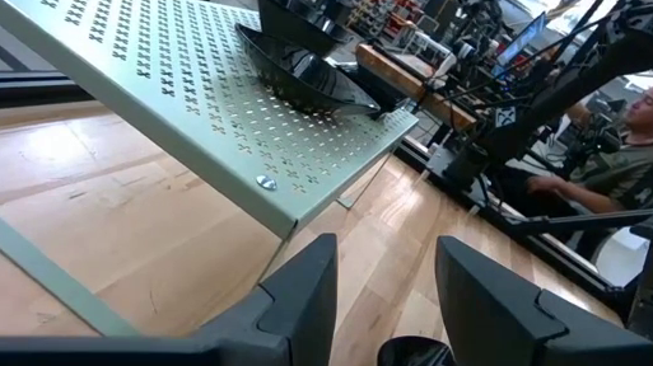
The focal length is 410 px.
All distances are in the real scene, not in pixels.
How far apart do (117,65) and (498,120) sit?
2.041 ft

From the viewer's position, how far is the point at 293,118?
0.900ft

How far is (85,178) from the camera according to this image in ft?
1.154

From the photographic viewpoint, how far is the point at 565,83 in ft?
1.885

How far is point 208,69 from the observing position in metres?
0.272

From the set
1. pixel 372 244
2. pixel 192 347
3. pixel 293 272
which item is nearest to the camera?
pixel 192 347

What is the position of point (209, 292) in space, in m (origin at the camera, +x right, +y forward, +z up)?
(-0.087, 0.315, -0.083)

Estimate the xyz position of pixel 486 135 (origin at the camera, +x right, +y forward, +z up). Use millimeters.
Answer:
(282, 704, 84)

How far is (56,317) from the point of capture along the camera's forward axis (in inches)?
9.83

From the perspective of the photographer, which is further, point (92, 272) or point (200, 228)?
point (200, 228)

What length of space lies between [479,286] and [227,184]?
131 millimetres

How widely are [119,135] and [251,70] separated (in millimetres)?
185

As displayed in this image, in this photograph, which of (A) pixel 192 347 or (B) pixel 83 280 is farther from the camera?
(B) pixel 83 280

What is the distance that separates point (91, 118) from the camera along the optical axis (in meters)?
0.418

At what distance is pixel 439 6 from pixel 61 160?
10.979 feet

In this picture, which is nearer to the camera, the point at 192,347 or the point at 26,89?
the point at 192,347

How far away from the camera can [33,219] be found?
0.974 feet

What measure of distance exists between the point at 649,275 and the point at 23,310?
0.466 m

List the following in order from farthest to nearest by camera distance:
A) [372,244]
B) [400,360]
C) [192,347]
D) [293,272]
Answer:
[372,244] → [400,360] → [293,272] → [192,347]

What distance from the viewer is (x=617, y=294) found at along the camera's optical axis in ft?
2.868

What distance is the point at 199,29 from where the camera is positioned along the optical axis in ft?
1.079

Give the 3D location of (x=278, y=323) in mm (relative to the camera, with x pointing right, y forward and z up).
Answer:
(-7, 62, -21)

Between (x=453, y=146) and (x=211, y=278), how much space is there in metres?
0.763
